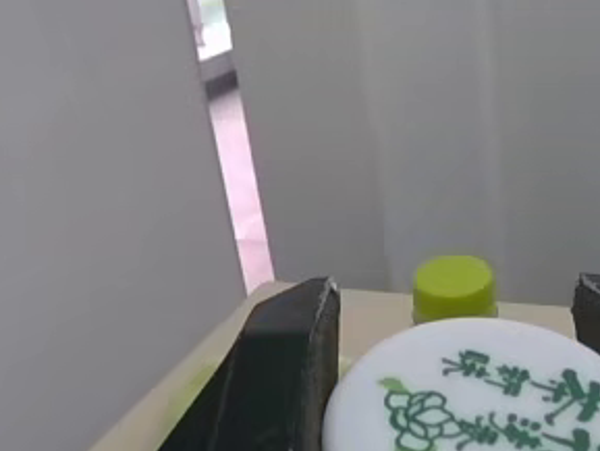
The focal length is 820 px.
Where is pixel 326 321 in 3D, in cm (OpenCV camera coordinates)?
(0.3, 1.0, 8.6)

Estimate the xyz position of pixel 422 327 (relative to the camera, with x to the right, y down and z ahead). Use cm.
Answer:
(1.3, 1.0, 8.2)

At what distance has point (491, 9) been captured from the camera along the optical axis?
942 mm

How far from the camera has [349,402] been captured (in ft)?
0.25

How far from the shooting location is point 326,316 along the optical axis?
0.09 m

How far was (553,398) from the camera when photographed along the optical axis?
7.4 centimetres

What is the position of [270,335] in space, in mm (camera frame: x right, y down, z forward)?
(-3, 10, 78)

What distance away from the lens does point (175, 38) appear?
3.118ft

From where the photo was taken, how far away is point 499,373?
0.08 metres

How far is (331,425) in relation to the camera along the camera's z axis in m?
0.07

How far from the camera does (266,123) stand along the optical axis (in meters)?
1.10

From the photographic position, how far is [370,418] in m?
0.07
